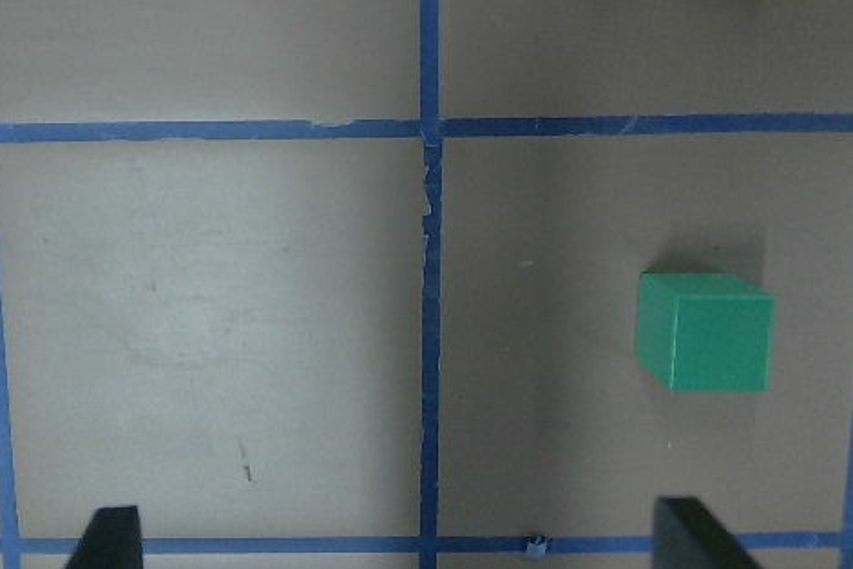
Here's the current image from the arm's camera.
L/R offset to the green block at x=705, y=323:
Right by 169 millimeters.
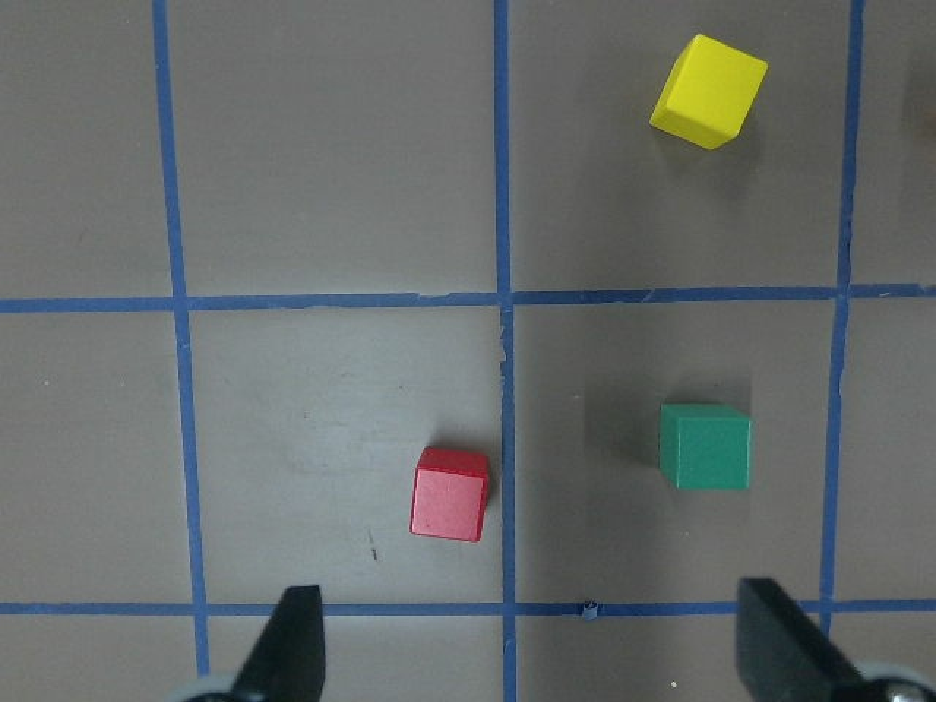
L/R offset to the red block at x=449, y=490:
Left by 30 millimeters.
